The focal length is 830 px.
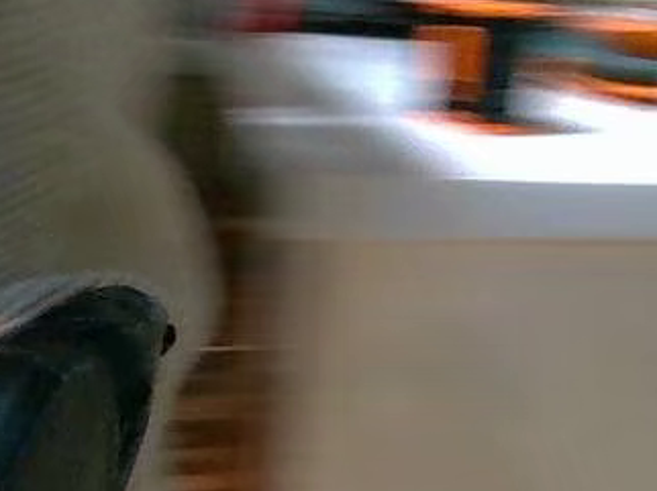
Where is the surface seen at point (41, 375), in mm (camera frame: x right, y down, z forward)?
(-25, 11, 73)

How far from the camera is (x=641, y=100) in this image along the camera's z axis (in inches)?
32.08

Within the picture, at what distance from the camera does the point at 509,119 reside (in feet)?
1.916

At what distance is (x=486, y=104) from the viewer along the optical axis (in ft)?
1.899

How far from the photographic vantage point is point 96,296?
0.093 m

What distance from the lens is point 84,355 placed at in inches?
3.11

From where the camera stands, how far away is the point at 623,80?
2.711 ft

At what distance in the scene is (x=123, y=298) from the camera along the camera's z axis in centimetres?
9.3

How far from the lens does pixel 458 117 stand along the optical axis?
598 millimetres

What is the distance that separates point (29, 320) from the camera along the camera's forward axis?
8.4cm
